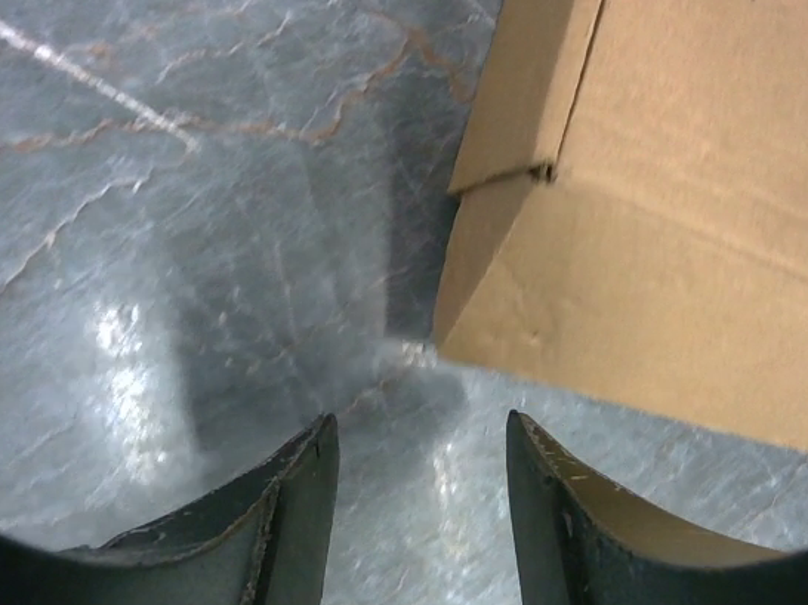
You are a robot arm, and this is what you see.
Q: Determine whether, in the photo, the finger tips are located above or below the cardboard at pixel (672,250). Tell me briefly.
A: In the photo, the finger tips are below the cardboard at pixel (672,250).
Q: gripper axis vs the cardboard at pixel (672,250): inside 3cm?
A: No.
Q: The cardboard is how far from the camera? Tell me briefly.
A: Roughly 12cm.
